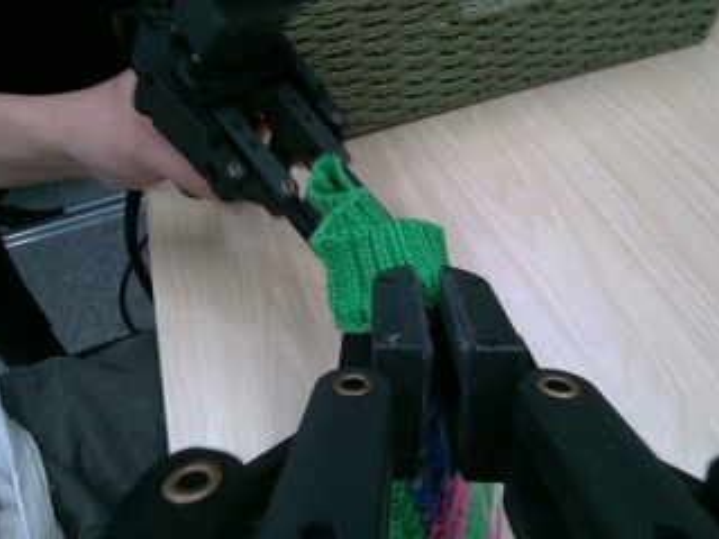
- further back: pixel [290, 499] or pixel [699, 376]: Pixel [699, 376].
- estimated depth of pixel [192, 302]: 31.0 cm.
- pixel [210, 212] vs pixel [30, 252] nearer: Pixel [210, 212].
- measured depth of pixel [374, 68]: 34.1 cm.
